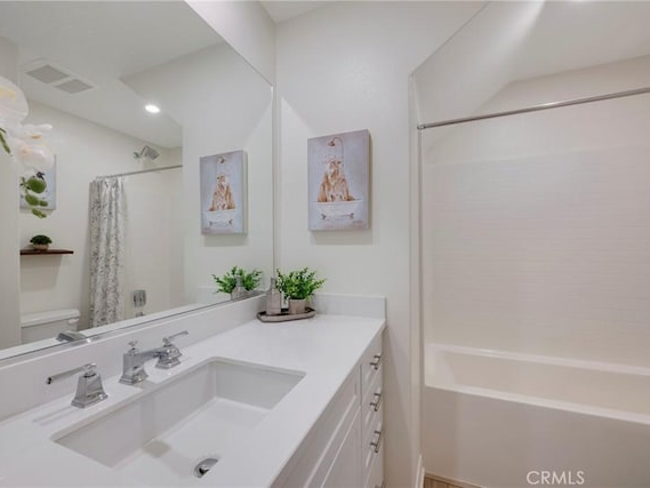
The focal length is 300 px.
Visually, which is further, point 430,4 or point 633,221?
point 633,221

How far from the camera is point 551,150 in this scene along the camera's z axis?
2252mm

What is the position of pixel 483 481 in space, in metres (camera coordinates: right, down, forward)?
(0.85, 1.28, 1.64)

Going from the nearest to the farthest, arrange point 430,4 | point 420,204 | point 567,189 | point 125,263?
1. point 125,263
2. point 430,4
3. point 420,204
4. point 567,189

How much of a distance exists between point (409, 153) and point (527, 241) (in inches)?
57.1

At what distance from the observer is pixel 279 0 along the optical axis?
1531 millimetres

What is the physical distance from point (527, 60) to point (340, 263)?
1.92 meters

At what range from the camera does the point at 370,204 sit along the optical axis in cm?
150

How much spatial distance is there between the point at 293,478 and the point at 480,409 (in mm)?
1490

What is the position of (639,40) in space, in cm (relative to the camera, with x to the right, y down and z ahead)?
(191, -124, 189)

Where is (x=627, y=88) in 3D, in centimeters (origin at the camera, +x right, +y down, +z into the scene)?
(205, -105, 211)

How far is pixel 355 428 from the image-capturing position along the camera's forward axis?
99 centimetres

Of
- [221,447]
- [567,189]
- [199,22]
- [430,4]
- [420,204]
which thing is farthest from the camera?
[567,189]

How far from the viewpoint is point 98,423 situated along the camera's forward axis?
0.67 meters

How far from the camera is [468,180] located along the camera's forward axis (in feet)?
7.95

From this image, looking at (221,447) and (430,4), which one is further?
(430,4)

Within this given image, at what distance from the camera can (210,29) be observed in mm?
1234

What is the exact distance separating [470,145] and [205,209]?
2108mm

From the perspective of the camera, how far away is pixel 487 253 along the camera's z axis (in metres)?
2.38

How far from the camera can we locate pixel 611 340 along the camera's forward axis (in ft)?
6.94

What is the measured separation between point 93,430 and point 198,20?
1397mm

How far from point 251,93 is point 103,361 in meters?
1.35

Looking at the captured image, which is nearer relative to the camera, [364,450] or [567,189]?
[364,450]
